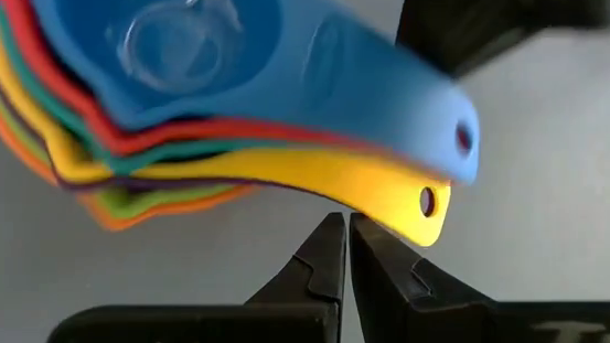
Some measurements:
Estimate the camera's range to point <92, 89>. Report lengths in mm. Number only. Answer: 82
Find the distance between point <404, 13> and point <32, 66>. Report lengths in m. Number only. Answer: 0.096
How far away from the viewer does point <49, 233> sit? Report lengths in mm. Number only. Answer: 129
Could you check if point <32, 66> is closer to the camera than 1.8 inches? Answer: nope
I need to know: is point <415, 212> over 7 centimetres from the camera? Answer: yep
